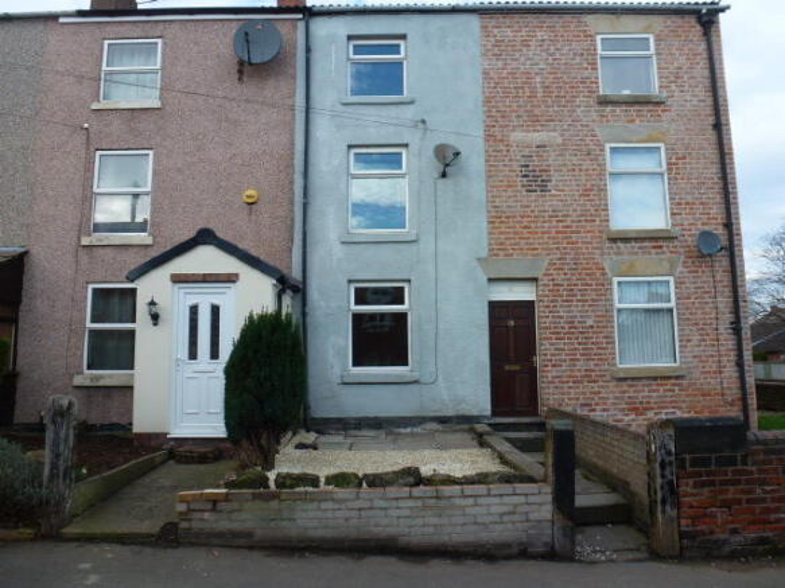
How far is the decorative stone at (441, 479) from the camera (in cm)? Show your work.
Opposite edges: (422, 479), (459, 479)
Real size: about 33.9 cm
Size in pixels = 459 - 422 = 37 px
Focal length: about 540 px
Distance from the camera = focal length * real size / size in pixels = 540 * 33.9 / 37 = 494.8 cm
